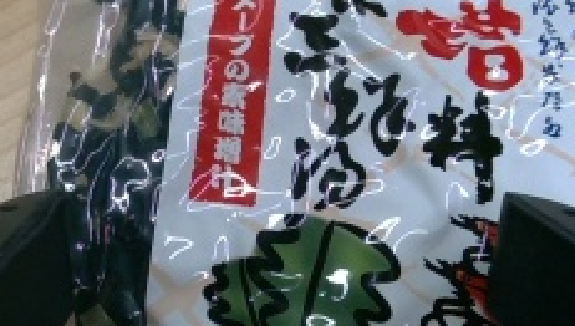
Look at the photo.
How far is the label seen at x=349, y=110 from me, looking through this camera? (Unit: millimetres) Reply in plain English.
Roughly 108 mm from the viewpoint.
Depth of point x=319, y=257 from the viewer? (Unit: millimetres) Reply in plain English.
Roughly 100 mm.
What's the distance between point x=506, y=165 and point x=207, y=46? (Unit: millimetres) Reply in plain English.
I'd say 63 mm.
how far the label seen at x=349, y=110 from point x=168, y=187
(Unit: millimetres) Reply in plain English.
Best guess: 38 mm.
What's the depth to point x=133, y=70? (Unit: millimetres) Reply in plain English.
Somewhere near 106 mm.
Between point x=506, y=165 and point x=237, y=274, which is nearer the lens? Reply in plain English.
Point x=237, y=274, I think.
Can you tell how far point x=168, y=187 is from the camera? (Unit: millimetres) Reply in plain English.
About 97 mm from the camera.
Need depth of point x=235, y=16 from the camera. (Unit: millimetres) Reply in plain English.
I'd say 118 mm.
